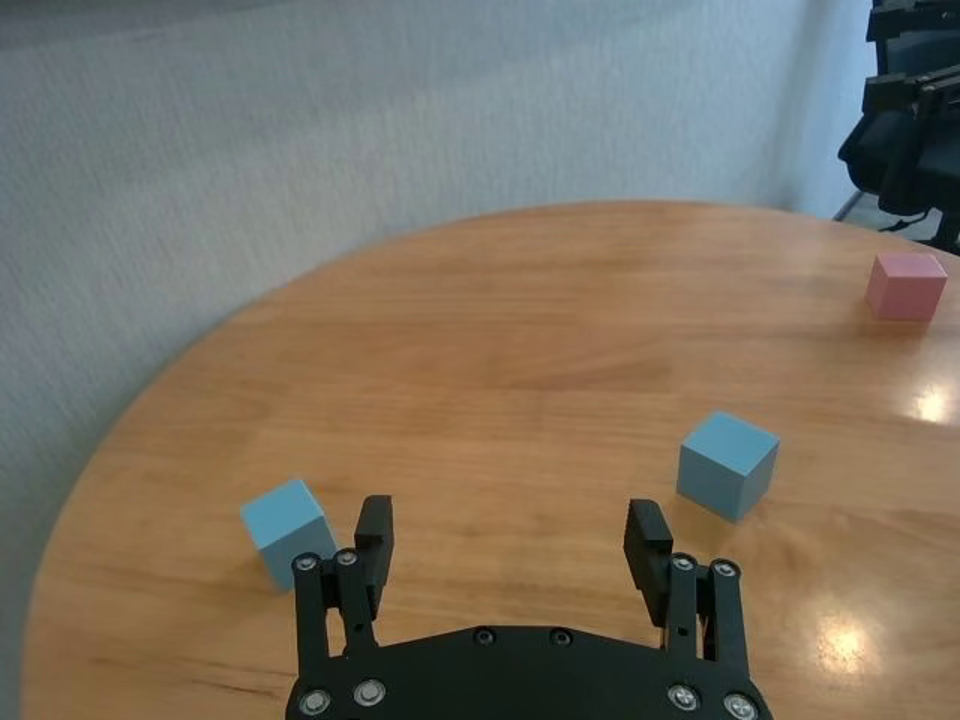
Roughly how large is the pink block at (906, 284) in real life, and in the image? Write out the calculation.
True size ≈ 4.3 cm
Opposite edges: (906, 252), (906, 321)
Size in pixels = 321 - 252 = 69 px
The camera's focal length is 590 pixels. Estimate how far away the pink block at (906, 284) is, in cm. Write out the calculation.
Distance = focal length × true size / size in pixels = 590 × 4.3 / 69 = 36.8 cm
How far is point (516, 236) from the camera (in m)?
0.544
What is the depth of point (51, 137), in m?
0.371
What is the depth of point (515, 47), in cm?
65.7
